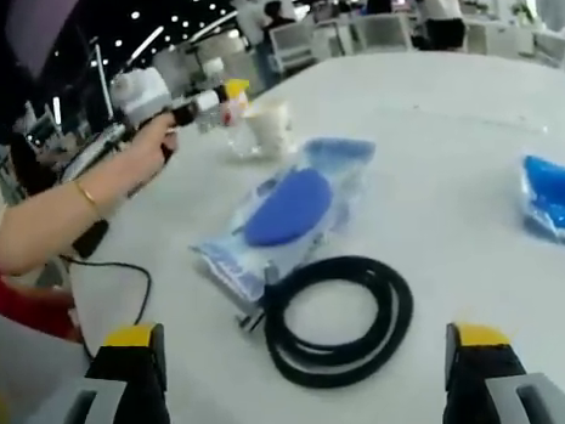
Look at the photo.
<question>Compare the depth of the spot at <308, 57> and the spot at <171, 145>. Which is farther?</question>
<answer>The spot at <308, 57>.</answer>
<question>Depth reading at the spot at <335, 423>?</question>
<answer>11.8cm.</answer>
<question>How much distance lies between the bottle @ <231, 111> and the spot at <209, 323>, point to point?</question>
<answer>30.9cm.</answer>
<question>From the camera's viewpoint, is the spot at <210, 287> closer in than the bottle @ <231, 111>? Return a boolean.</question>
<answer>True</answer>
